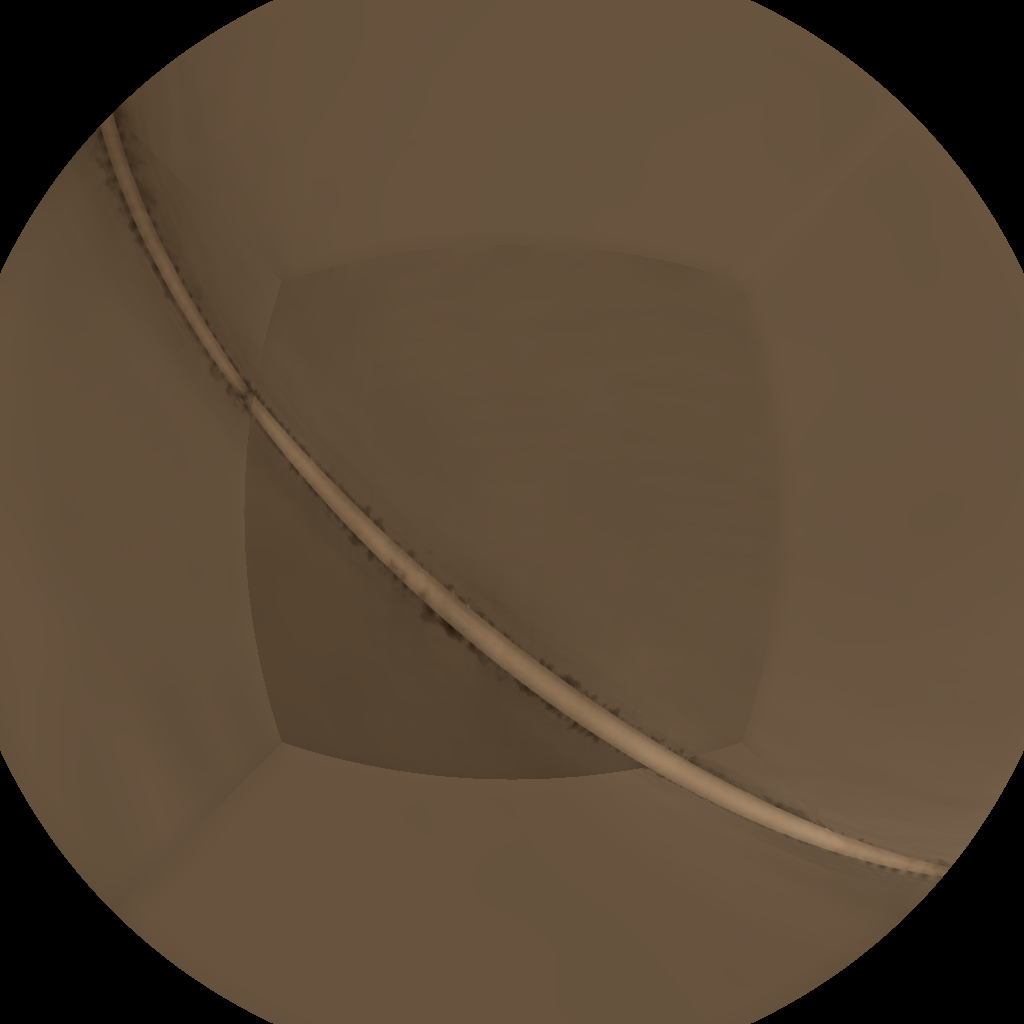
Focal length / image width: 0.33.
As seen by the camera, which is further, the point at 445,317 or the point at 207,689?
the point at 445,317

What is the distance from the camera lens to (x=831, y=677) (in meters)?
0.102

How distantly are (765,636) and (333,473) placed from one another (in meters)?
1.270

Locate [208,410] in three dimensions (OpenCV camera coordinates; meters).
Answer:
(-0.184, -0.061, 0.142)

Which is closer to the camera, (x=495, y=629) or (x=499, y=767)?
(x=499, y=767)

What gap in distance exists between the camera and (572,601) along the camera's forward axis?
0.938 ft

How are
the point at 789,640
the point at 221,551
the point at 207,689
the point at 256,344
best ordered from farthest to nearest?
the point at 256,344, the point at 789,640, the point at 221,551, the point at 207,689

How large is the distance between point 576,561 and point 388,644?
0.134 m

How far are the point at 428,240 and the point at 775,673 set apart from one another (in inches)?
10.30

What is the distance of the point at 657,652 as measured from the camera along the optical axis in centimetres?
24.1

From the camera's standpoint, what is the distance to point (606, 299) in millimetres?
72

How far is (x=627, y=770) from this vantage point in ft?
0.986

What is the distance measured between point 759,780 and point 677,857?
0.784 metres

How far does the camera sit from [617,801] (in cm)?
10.5

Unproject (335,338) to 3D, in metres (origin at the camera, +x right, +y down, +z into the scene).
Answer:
(-0.127, -0.125, 0.200)

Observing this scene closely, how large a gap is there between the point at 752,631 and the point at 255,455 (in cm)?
35.9

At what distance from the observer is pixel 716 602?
0.136 m

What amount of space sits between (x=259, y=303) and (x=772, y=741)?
0.731 m

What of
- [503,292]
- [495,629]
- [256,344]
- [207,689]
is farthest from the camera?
[495,629]

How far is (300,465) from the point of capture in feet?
5.491

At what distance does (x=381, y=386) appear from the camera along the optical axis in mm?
211

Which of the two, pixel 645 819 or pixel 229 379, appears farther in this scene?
pixel 229 379

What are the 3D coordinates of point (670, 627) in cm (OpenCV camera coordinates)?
(10.0, 7.3, 19.0)
